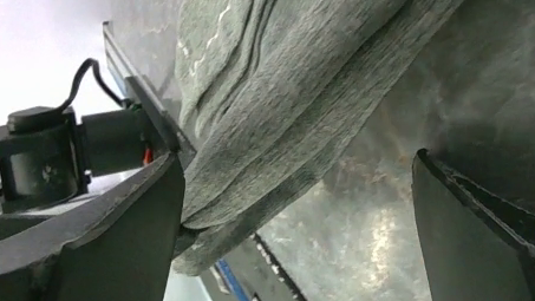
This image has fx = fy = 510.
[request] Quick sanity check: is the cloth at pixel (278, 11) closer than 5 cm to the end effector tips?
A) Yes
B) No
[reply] B) No
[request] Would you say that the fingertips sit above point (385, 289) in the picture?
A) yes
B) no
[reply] A) yes
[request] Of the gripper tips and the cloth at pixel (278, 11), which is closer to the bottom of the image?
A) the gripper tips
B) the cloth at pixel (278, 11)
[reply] A) the gripper tips
